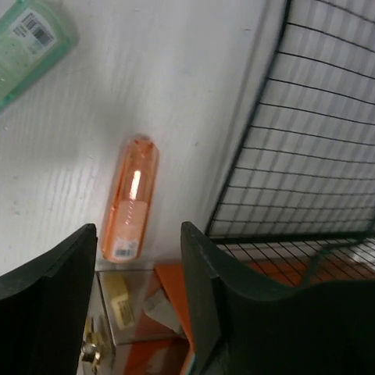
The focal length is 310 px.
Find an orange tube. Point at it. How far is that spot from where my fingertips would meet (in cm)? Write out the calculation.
Where the fingertips would meet: pixel (138, 229), depth ≈ 14.9 cm
Orange tube: pixel (130, 199), depth ≈ 18.8 cm
Ahead = object depth - fingertip depth = 18.8 - 14.9 = 3.9 cm
Right of the fingertips ≈ -0.6 cm
Down from the fingertips ≈ -1.3 cm
Straight-line distance = √(ahead² + right² + down²) = √(3.9² + (-0.6)² + (-1.3)²) = 4.2 cm
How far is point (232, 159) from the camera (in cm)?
21.2
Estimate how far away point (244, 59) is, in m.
0.181
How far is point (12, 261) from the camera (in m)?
0.199
